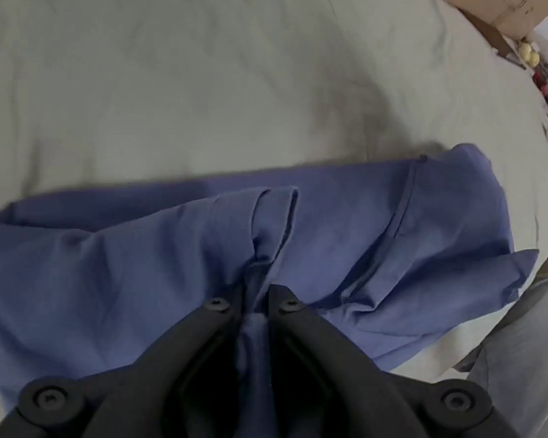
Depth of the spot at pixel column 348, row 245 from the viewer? 17.2 cm
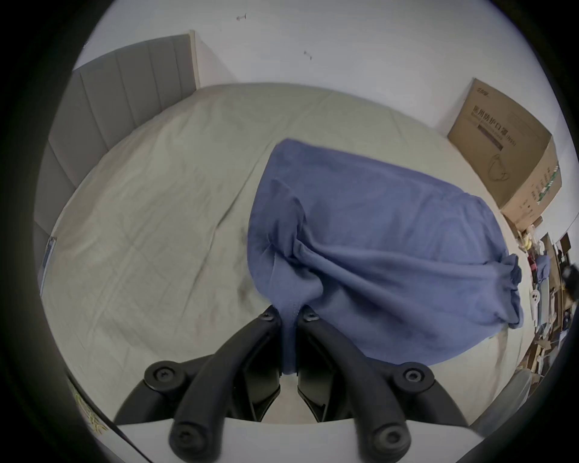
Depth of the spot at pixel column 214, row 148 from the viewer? 26.6 cm
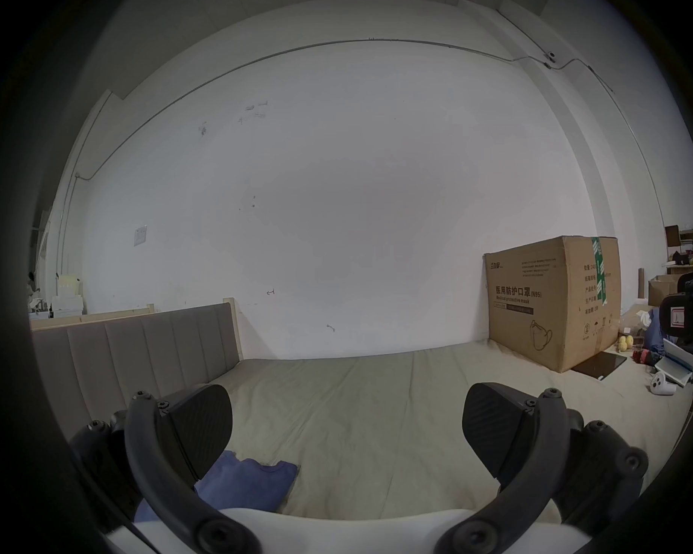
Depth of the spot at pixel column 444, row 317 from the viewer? 109.4 cm
